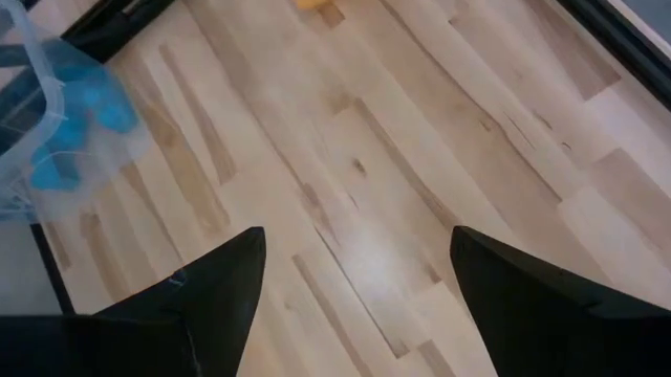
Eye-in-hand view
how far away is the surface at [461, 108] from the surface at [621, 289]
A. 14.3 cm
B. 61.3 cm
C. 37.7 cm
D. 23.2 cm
D. 23.2 cm
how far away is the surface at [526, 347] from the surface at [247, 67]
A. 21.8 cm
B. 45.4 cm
B. 45.4 cm
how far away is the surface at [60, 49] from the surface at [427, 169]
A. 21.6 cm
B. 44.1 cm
B. 44.1 cm
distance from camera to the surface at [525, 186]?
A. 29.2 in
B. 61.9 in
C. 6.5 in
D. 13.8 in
D. 13.8 in
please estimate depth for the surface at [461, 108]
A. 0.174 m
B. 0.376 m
B. 0.376 m
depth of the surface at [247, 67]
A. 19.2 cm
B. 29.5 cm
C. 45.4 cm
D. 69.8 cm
C. 45.4 cm
